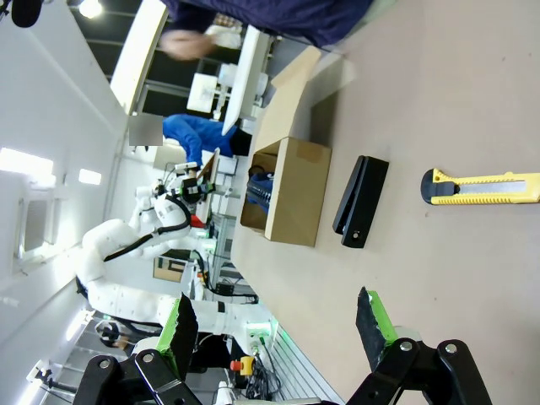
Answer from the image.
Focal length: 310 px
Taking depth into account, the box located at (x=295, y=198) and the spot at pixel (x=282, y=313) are 0.26 m apart.
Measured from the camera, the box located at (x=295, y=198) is 0.52 m away.
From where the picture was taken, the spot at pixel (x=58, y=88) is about 2.43 m away.
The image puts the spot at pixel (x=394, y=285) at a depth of 0.33 m.
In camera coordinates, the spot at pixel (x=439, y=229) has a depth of 0.28 m.
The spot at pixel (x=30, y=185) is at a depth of 2.28 m.
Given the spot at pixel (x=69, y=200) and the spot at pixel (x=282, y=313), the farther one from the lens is the spot at pixel (x=69, y=200).
